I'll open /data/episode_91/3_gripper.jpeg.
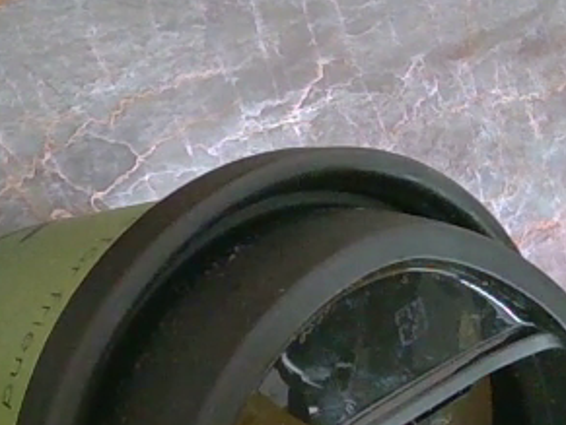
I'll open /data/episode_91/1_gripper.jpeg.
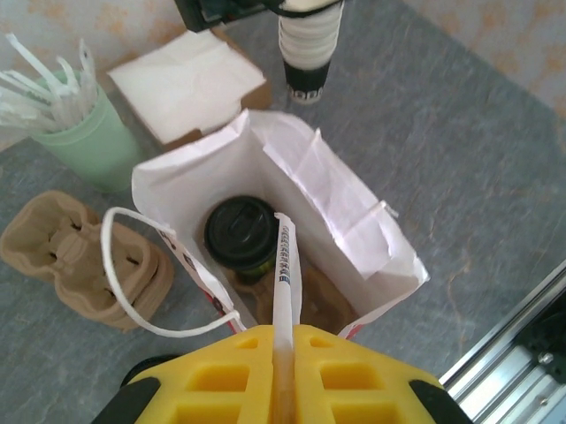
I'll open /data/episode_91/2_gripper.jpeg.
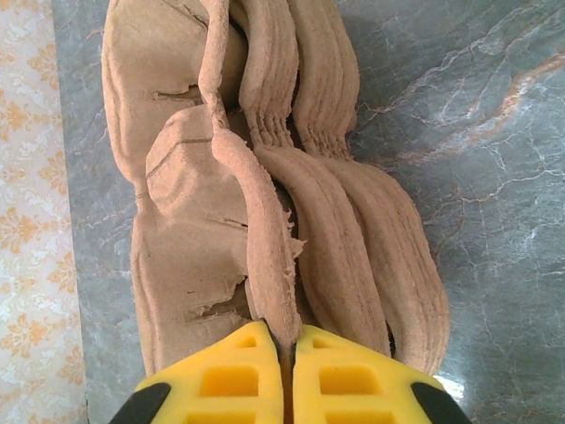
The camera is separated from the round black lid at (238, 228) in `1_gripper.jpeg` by 38.9 cm.
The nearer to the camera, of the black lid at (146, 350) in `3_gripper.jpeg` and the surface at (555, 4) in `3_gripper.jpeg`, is the black lid at (146, 350) in `3_gripper.jpeg`.
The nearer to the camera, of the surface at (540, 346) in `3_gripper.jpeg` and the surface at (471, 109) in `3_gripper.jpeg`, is the surface at (540, 346) in `3_gripper.jpeg`.
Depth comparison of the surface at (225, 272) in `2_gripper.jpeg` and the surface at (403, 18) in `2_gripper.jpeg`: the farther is the surface at (403, 18) in `2_gripper.jpeg`.
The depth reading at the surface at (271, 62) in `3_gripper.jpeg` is 24.3 cm.
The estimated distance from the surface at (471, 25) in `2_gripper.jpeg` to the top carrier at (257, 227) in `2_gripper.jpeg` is 15.5 cm.
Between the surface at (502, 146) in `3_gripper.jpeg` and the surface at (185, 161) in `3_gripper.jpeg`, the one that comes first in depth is the surface at (185, 161) in `3_gripper.jpeg`.
